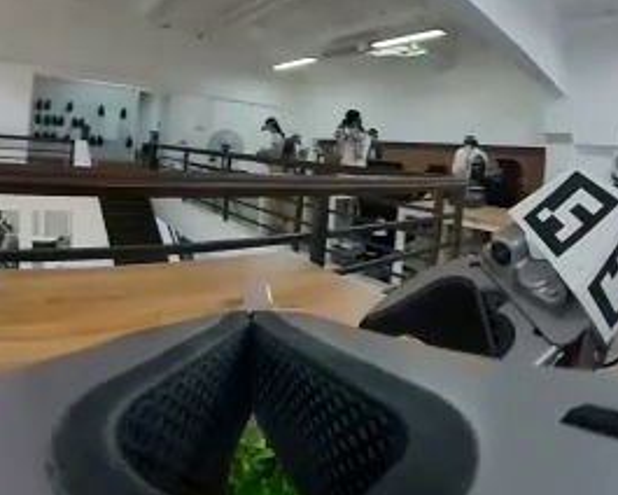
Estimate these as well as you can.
Depth-wise, how much farther is point (292, 5) than point (61, 346) (metres)?
=> 3.92m
Estimate how far from the lens point (441, 194) is. Measure in metres.
=> 2.24m
how far is point (369, 10) from point (292, 5) in real life
Measure in metres.
=> 1.19m
For this image, determine the depth of point (369, 10). Measure in metres.
=> 4.50m
What's the length of the vector from point (61, 346) to point (441, 194) (metres)?
=> 2.20m
Of the two, point (451, 47) and point (197, 136), which is closest to the camera?
=> point (451, 47)
What's the distance to point (446, 57) from the camera position (metres)?
=> 4.88m
